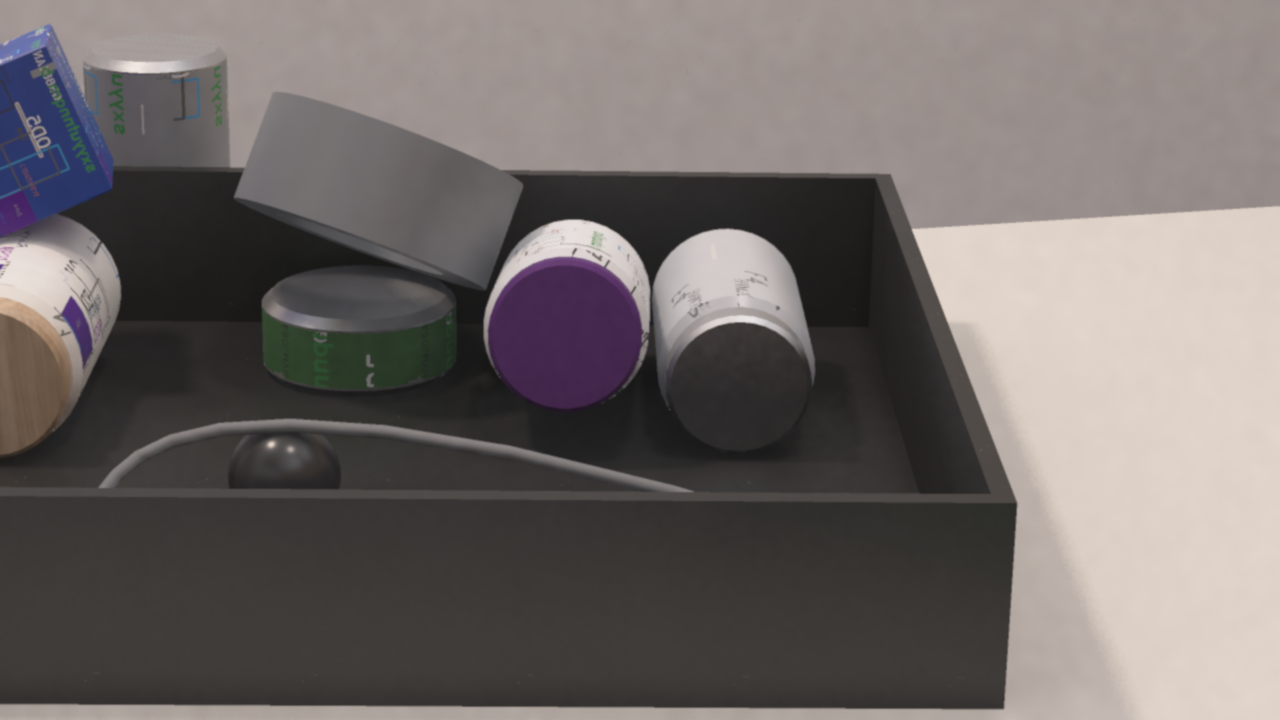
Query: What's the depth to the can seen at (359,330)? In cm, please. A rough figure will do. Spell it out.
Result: one hundred twenty-two centimetres
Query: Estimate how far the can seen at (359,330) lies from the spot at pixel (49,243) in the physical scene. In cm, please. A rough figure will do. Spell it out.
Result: thirteen centimetres
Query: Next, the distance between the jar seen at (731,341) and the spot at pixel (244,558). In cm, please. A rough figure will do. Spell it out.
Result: twenty-eight centimetres
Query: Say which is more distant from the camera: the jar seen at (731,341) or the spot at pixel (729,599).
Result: the jar seen at (731,341)
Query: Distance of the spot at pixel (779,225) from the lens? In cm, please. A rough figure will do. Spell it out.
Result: one hundred thirty-one centimetres
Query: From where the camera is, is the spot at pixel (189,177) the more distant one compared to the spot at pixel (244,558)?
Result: yes
